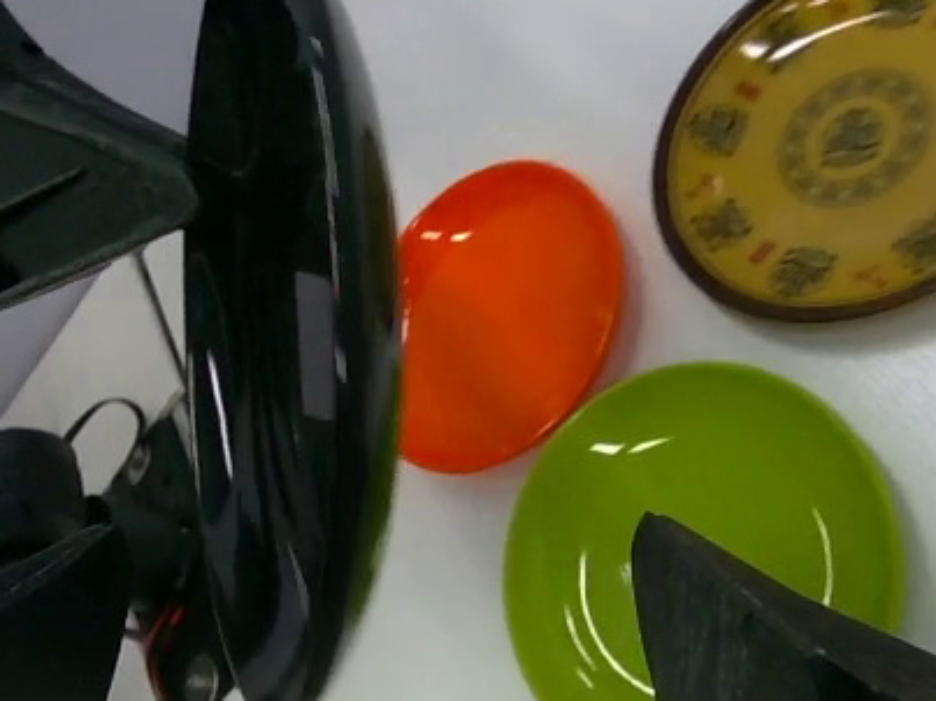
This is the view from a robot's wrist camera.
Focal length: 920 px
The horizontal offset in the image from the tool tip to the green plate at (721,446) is 118 millimeters to the right.
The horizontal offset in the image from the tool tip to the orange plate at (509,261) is 52 millimeters to the right.
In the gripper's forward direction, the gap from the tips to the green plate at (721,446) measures 124 millimeters.
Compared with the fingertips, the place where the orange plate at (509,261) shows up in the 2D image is higher.
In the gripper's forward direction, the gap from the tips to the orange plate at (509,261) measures 252 millimeters.
